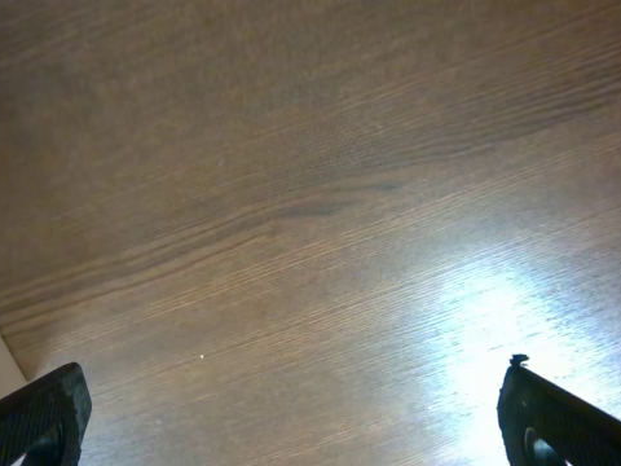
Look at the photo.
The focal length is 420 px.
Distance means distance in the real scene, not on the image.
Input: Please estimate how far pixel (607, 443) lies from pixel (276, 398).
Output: 0.30m
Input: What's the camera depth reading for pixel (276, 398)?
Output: 0.34m
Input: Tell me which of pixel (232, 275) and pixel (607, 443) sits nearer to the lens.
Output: pixel (607, 443)
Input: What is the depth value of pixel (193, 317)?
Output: 0.32m
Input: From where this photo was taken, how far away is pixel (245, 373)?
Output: 0.33m
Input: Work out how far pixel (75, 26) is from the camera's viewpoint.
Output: 0.28m
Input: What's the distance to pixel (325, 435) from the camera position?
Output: 0.35m
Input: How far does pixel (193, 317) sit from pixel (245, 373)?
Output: 0.06m
